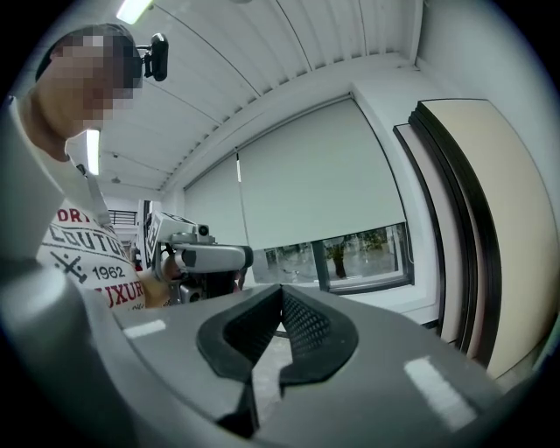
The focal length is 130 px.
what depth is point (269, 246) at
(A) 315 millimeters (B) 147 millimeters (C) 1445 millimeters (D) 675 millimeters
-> C
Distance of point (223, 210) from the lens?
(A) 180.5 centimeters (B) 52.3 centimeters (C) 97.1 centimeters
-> A
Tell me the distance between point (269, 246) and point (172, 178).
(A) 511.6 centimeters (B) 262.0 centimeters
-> B
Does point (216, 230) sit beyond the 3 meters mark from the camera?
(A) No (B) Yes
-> A
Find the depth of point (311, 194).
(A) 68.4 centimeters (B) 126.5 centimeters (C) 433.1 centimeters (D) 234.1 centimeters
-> B
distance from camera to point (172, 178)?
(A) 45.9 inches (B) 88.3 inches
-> B
